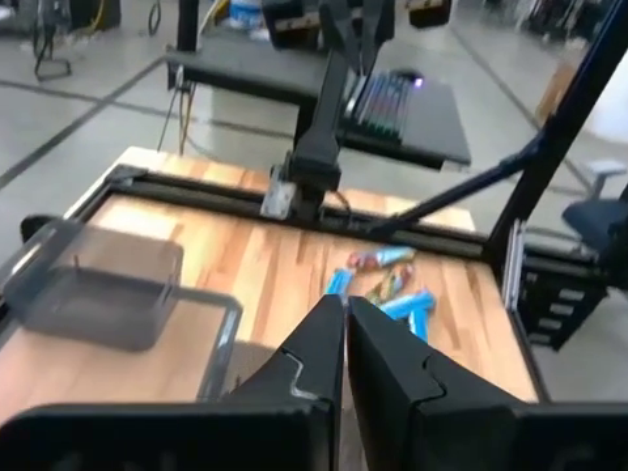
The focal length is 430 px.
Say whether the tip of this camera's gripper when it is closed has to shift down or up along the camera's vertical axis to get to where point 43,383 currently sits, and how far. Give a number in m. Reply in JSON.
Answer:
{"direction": "down", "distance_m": 0.151}

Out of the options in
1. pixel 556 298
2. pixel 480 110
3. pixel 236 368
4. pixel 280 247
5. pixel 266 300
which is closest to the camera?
pixel 236 368

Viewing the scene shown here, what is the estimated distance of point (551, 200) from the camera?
9.408ft

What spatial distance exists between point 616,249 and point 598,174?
1551mm

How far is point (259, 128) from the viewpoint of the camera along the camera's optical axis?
3.09 metres

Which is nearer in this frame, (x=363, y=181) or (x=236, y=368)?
(x=236, y=368)

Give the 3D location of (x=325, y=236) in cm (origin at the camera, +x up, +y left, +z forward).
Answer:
(-0.1, -2.0, 78.7)

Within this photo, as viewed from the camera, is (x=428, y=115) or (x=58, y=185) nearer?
(x=428, y=115)

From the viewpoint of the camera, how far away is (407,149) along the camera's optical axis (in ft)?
3.31

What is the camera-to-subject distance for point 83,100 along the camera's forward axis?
9.777ft

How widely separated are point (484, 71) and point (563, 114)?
4.75 meters

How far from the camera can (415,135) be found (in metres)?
1.05

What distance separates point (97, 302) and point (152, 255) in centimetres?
9.7

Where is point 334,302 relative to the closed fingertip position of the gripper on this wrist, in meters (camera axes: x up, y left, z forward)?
(0.004, 0.003, -0.008)

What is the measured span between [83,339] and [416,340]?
55.4cm

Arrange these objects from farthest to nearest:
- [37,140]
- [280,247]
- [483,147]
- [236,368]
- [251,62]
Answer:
[483,147], [37,140], [251,62], [280,247], [236,368]

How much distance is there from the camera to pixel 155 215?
2.450ft

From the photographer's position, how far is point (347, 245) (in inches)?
30.60

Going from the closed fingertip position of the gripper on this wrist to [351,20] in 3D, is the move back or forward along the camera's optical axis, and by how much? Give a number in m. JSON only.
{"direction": "forward", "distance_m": 0.313}

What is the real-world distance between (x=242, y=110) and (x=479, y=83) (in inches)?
102.96

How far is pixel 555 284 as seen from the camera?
31.72 inches

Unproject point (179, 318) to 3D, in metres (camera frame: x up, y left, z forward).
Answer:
(-0.115, 0.186, 0.581)

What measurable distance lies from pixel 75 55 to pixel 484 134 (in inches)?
137.36

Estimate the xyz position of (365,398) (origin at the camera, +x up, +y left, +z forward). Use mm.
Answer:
(-32, -10, 83)

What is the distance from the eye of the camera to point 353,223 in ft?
2.65

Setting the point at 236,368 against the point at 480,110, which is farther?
the point at 480,110

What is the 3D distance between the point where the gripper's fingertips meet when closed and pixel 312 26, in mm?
415
